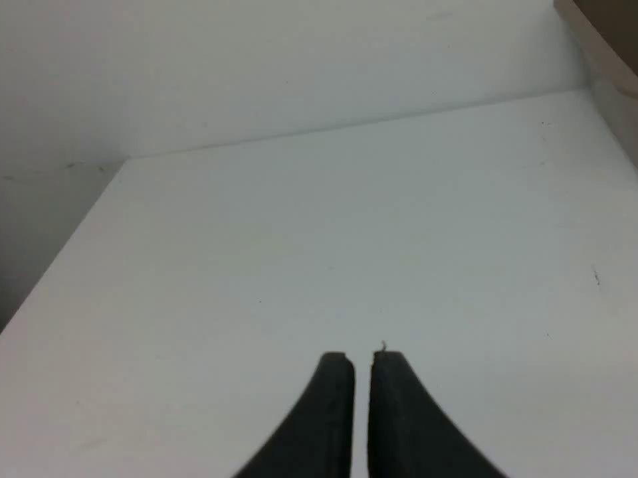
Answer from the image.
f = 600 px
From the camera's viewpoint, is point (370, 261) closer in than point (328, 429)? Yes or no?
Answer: no
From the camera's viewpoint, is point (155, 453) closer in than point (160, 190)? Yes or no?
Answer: yes
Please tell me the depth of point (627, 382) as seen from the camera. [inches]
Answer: 10.9
